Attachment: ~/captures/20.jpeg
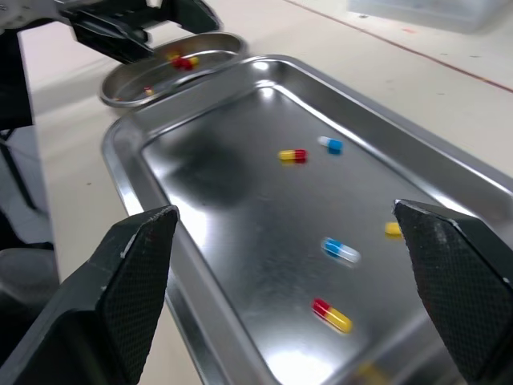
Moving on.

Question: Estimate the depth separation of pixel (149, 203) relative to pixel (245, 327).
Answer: Looks like 6.1 cm.

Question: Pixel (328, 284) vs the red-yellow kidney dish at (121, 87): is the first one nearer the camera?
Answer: yes

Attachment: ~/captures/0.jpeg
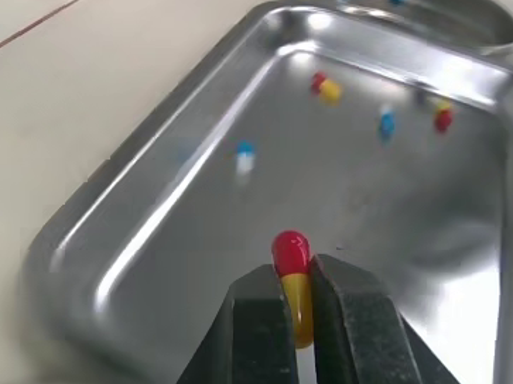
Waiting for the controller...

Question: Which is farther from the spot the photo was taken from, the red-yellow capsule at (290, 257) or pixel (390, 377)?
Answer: The red-yellow capsule at (290, 257) is the farther one.

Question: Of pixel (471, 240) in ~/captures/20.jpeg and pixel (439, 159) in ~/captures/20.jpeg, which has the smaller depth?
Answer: That's pixel (471, 240) in ~/captures/20.jpeg.

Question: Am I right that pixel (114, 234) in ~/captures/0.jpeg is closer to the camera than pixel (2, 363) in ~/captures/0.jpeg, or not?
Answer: no

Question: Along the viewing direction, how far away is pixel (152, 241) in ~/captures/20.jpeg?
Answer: 7.9 cm from the camera.

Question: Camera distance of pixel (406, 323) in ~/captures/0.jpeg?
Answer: Roughly 7.2 cm from the viewpoint.

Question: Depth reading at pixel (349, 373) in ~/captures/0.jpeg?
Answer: Roughly 6.4 cm from the viewpoint.

